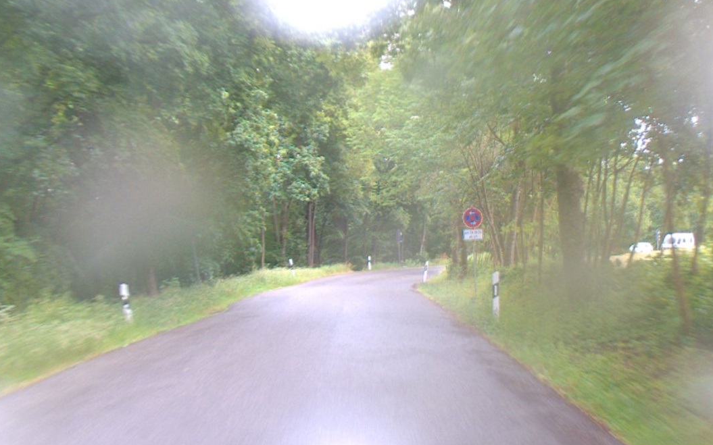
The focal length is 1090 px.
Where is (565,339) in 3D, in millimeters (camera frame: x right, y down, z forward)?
(3539, 1900, 18531)

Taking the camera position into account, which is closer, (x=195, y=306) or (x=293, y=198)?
(x=195, y=306)

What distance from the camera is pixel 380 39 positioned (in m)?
18.9

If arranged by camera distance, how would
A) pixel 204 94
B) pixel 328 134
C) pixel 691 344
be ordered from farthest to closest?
pixel 328 134
pixel 204 94
pixel 691 344

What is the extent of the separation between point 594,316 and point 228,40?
18.4m

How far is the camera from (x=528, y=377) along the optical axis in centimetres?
1274

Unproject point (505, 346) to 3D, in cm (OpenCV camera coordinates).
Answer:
(225, 179, 1657)

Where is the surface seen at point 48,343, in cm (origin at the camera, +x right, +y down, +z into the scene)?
(-423, 158, 1491)

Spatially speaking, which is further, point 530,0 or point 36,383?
point 36,383

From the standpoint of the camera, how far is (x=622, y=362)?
13992mm

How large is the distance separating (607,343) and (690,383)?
15.6ft

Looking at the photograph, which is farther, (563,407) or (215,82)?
(215,82)

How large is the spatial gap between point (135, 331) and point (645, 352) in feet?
30.7

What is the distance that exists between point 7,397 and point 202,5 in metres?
18.3

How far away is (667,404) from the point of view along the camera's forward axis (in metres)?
10.9

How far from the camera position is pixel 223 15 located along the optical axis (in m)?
31.1

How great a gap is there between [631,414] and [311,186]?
60710 millimetres

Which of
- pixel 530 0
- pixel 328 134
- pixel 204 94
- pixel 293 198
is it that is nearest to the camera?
pixel 530 0

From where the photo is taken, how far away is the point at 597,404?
35.2ft

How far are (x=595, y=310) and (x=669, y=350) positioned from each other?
4.69 meters

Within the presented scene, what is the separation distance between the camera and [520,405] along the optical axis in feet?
34.3

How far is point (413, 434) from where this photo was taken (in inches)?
345

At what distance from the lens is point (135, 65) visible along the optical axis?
1204 inches
